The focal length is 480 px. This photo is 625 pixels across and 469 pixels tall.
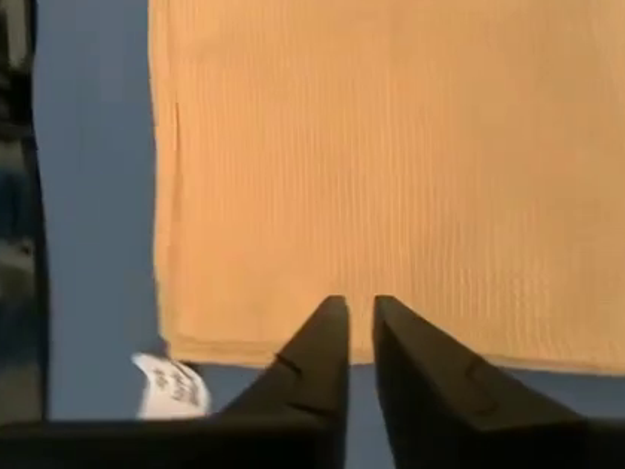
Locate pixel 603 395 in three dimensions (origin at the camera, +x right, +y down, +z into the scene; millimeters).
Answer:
(113, 62, 185)

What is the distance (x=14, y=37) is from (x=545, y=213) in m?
0.331

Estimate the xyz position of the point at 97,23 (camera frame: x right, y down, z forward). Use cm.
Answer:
(-13.4, -13.1, 29.6)

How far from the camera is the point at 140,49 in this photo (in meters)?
0.282

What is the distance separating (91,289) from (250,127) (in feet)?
0.464

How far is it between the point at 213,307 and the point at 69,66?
185mm

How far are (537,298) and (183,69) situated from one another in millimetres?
215

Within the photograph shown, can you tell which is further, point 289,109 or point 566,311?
point 289,109

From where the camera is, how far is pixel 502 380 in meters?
0.068

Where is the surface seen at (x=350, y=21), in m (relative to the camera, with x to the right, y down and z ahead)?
(0.018, -0.103, 0.230)

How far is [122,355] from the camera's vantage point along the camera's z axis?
28.0 cm

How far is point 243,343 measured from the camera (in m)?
0.248

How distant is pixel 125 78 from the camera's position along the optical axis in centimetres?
28.6

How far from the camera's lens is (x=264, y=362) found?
243mm

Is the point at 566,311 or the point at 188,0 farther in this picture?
the point at 188,0

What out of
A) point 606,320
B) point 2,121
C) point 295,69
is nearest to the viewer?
point 606,320

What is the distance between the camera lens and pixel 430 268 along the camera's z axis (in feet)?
0.695

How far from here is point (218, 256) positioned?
0.836 ft

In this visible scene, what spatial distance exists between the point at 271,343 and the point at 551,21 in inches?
7.48

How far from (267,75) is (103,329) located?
176 millimetres

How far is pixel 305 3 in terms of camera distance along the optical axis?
24.0cm

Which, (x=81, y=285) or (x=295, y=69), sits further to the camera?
(x=81, y=285)

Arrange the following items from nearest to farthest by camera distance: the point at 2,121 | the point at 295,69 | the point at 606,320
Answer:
the point at 606,320 → the point at 295,69 → the point at 2,121
